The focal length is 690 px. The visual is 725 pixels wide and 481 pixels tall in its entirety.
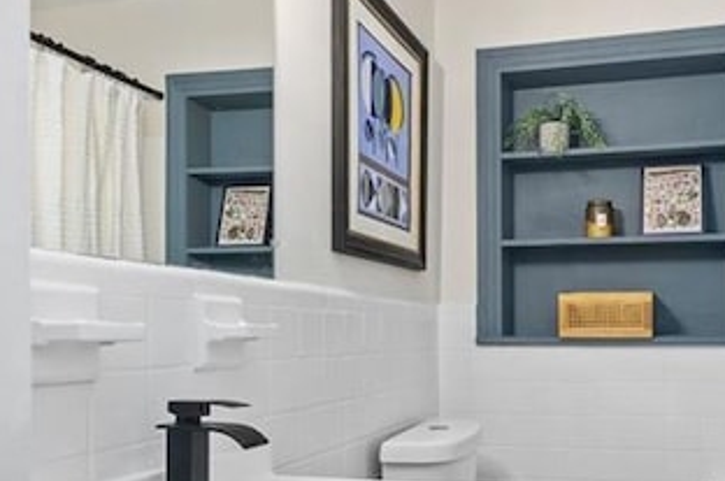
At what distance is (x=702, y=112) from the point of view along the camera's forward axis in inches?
89.5

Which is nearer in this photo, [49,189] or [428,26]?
[49,189]

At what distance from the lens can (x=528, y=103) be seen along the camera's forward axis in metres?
2.53

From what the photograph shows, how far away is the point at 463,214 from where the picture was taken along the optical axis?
2437 millimetres

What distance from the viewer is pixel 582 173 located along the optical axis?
7.94ft

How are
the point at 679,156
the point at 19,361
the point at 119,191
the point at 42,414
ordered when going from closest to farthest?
the point at 19,361
the point at 42,414
the point at 119,191
the point at 679,156

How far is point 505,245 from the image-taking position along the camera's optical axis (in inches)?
92.6

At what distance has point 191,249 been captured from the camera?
131 cm

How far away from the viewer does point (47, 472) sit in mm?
956

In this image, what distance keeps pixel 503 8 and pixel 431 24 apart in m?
0.26

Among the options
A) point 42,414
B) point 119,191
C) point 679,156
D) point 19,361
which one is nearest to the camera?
point 19,361

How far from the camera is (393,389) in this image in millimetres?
2011

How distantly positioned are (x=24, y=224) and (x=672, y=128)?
2.22 m

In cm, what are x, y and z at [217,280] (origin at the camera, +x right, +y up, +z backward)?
(-24, -8, -131)

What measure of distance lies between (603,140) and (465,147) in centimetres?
48

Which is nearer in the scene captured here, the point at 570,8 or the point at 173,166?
the point at 173,166

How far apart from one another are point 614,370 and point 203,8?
5.08 ft

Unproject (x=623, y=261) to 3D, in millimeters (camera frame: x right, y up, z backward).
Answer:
(922, -67, -2310)

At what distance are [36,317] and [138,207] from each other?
1.01ft

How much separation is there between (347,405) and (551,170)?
48.5 inches

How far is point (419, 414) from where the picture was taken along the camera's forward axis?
219 centimetres

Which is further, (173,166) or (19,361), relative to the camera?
(173,166)

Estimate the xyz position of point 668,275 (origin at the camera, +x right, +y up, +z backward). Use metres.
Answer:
(1.06, -0.11, -2.24)
